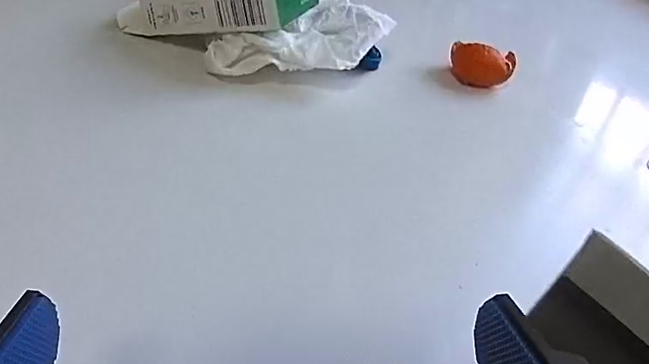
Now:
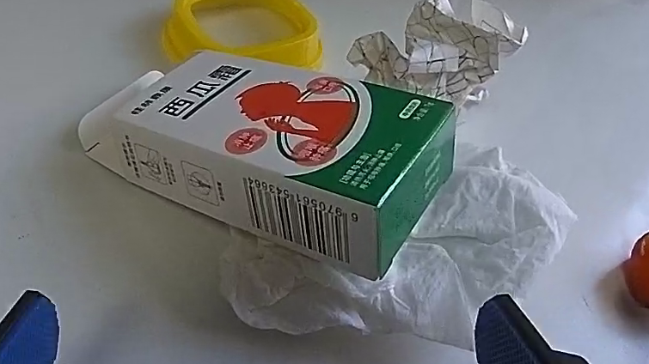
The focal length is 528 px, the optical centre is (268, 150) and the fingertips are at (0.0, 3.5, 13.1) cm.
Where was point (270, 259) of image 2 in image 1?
[229, 40]
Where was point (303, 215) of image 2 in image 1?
[242, 6]
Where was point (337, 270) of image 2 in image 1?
[262, 36]
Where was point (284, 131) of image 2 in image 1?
out of view
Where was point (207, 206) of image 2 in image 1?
[196, 26]
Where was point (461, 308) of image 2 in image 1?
[329, 54]
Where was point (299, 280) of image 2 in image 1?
[244, 46]
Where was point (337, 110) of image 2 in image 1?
out of view
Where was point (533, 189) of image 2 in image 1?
[366, 9]
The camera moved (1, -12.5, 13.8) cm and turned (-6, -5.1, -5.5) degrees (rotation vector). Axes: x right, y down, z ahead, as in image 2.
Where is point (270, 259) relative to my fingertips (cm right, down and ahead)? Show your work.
Match in image 1: (229, 40)
Lens distortion: small
With the camera's turn undone = (229, 40) rotated by (6, 5.1, 5.5) degrees = (289, -20)
Parallax in y = -20 - 259 = -279 px
Pixels from centre = -20 - 150 = -170 px
Depth = (focal length × move down - pixels from centre × move ahead) / parallax = (528 × (-12.5) - (-170) × 13.8) / (-279) = (-6600 - (-2346)) / (-279) = -4254 / (-279) = 15.2 cm
Right of the camera = (x - centre x) × depth / focal length = (270 - 268) × 15.2 / 528 = 0.1 cm
Down from the camera = (y - centre y) × depth / focal length = (259 - 150) × 15.2 / 528 = 3.1 cm
From the fingertips = (right, down, depth) - fingertips = (0.1, 3.1, 15.2) - (0.0, 3.5, 13.1) = (0.1, -0.4, 2.1) cm
If I closed now, would that point be between the fingertips? no
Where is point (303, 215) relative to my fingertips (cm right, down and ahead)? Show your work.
Match in image 1: (242, 6)
Lens distortion: small
With the camera's turn undone = (242, 6) rotated by (6, 5.1, 5.5) degrees = (306, -55)
Parallax in y = -55 - 215 = -270 px
Pixels from centre = -55 - 150 = -205 px
Depth = (focal length × move down - pixels from centre × move ahead) / parallax = (528 × (-12.5) - (-205) × 13.8) / (-270) = (-6600 - (-2829)) / (-270) = -3771 / (-270) = 14.0 cm
Right of the camera = (x - centre x) × depth / focal length = (303 - 268) × 14.0 / 528 = 0.9 cm
Down from the camera = (y - centre y) × depth / focal length = (215 - 150) × 14.0 / 528 = 1.7 cm
From the fingertips = (right, down, depth) - fingertips = (0.9, 1.7, 14.0) - (0.0, 3.5, 13.1) = (0.9, -1.8, 0.9) cm
If I closed now, would that point be between the fingertips? maybe
